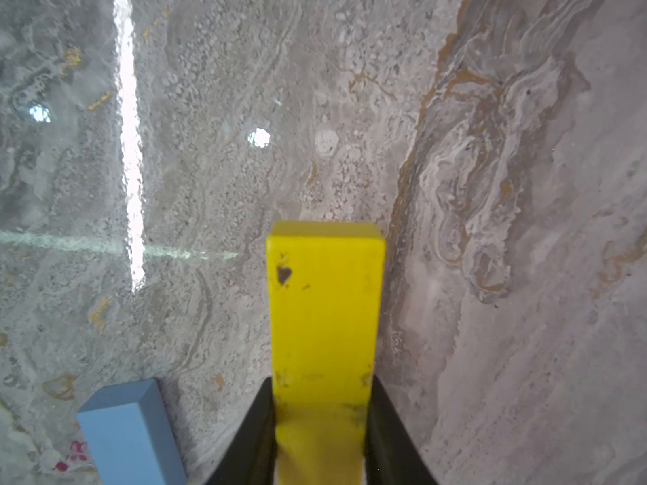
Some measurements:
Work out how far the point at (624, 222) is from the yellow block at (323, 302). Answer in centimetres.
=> The real-world distance between the point at (624, 222) and the yellow block at (323, 302) is approximately 16.1 cm.
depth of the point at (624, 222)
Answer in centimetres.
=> The range from the camera to the point at (624, 222) is 13.5 cm.
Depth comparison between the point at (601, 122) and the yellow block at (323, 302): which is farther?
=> Of the point at (601, 122) and the yellow block at (323, 302), the one with the larger depth is the point at (601, 122).
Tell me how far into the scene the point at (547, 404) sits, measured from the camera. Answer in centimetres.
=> From where the picture was taken, the point at (547, 404) is about 15.5 cm away.
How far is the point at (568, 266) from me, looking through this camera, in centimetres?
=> The z-distance from the camera to the point at (568, 266) is 13.7 cm.
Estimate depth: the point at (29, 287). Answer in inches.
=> The point at (29, 287) is at a depth of 4.7 in.
